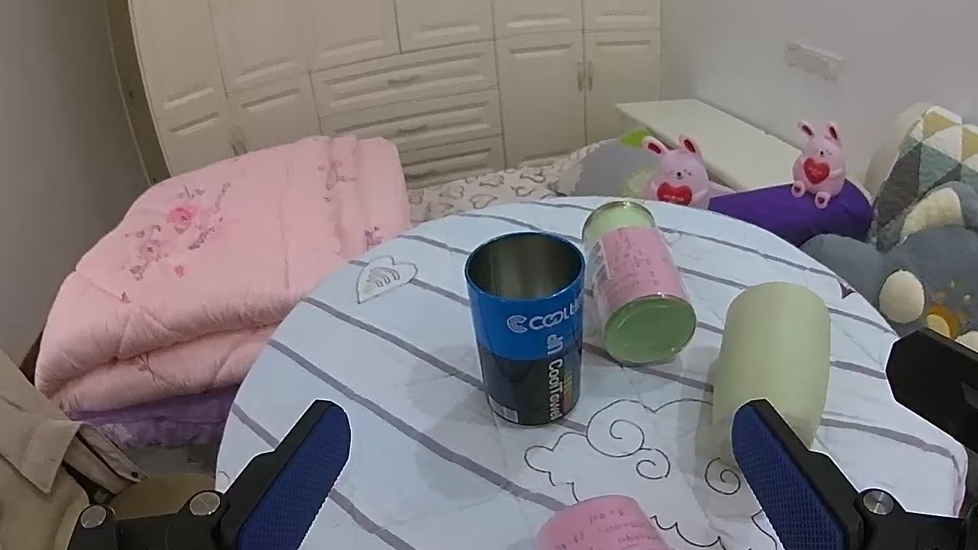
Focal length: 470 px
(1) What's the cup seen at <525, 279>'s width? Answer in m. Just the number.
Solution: 0.059
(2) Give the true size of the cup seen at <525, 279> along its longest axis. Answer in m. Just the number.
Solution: 0.118
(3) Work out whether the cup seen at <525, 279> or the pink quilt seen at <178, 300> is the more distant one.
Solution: pink quilt
